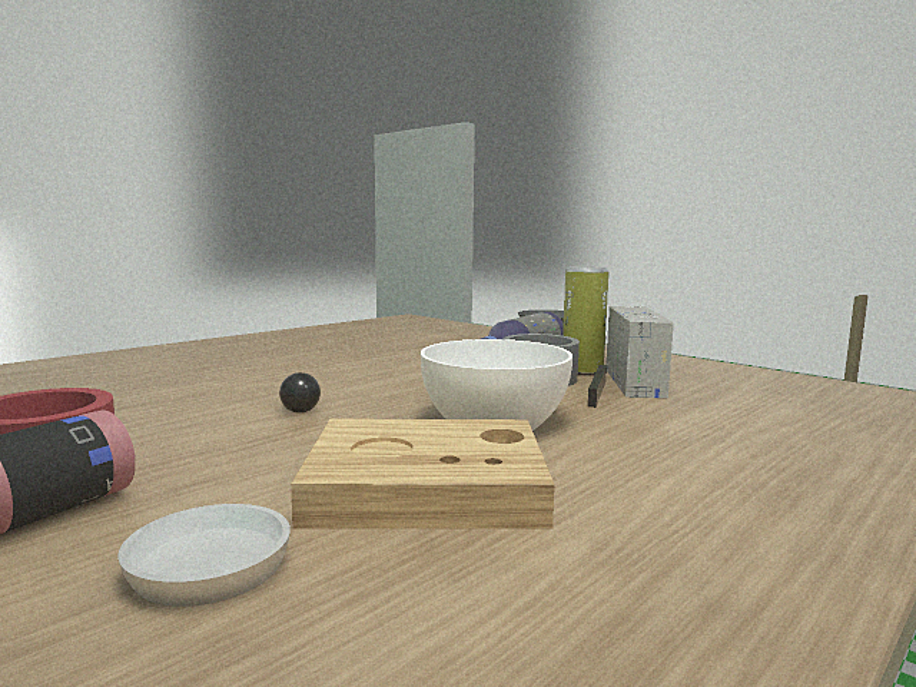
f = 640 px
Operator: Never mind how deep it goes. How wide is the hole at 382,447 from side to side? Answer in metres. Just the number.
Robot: 0.04
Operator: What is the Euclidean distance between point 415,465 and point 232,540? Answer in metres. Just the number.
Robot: 0.12
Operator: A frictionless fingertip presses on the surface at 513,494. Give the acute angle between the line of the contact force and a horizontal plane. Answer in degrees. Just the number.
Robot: 0
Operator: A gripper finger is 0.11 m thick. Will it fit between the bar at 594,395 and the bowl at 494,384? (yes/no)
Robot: no
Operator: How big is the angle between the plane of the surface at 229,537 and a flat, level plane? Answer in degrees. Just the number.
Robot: 0
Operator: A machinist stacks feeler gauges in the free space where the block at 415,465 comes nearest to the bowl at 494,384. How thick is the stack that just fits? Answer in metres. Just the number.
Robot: 0.02
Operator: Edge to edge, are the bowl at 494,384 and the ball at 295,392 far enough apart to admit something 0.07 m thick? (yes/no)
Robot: yes
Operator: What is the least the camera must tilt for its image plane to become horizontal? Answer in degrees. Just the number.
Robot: 79
